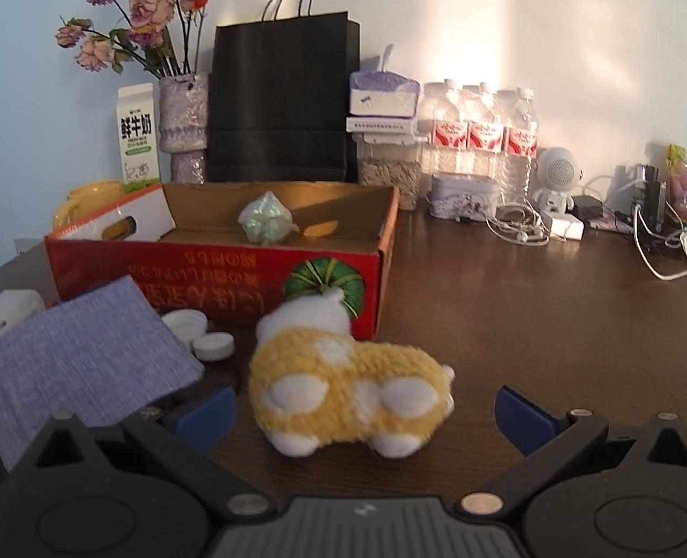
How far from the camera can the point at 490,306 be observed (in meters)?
0.35

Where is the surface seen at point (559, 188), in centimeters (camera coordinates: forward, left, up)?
(61.3, -37.5, 16.2)

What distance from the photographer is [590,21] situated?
51.4 centimetres

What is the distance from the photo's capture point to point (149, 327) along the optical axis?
22.8 centimetres

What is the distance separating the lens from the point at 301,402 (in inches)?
6.80

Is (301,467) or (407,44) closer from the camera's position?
(301,467)

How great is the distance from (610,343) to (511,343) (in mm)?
97

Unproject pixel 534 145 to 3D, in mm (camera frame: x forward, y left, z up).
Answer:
(602, -325, 234)

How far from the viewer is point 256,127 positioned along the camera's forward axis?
640 millimetres

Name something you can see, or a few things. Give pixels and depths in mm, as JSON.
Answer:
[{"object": "crumpled iridescent ball", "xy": [265, 218], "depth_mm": 441}, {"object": "purple woven cloth pouch", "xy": [72, 368], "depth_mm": 186}, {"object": "dark wooden tabletop", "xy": [553, 325], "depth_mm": 315}, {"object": "red cardboard box", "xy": [216, 277], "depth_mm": 289}]

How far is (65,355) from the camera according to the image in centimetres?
19.0

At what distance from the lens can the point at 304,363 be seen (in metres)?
0.18

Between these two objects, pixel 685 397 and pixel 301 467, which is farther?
pixel 685 397

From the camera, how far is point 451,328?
31.4 centimetres

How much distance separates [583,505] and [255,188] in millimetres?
493

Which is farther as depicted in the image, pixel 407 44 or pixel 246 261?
pixel 407 44

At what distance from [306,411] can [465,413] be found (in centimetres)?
10.6

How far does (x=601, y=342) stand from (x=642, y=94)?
1.947 ft
